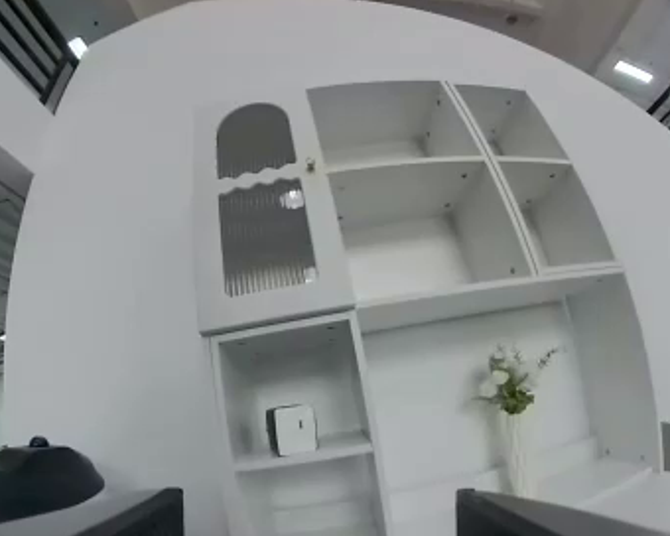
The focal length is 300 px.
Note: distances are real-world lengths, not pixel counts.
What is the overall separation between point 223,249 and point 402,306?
0.377 meters

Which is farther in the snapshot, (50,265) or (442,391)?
(50,265)

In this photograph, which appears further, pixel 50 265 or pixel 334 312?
pixel 50 265

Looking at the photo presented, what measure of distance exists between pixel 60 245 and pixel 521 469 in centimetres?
167.1

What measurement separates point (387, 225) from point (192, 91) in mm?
1083

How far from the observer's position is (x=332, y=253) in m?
0.579

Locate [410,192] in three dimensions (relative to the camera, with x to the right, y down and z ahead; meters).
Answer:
(0.197, -0.202, 0.798)

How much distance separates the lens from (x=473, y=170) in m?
0.749

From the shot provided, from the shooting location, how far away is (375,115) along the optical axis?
0.936m

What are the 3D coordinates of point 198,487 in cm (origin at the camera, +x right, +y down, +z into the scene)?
(-36.2, 55.9, 58.6)

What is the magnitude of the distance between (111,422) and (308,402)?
60.2cm

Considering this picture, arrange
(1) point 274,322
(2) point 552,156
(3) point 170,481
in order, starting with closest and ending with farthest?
(1) point 274,322 < (3) point 170,481 < (2) point 552,156

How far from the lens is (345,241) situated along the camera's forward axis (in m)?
0.894

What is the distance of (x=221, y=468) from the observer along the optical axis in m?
0.421

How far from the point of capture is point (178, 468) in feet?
1.990

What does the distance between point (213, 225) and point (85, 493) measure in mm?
650

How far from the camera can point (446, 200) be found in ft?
2.814

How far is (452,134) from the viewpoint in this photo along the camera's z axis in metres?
0.853

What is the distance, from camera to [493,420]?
2.248 ft

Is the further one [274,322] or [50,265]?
[50,265]

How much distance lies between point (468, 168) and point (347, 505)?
0.893 metres

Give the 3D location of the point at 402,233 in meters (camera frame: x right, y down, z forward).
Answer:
(0.202, -0.106, 0.908)

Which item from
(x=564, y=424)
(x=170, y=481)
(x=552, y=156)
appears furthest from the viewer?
(x=552, y=156)
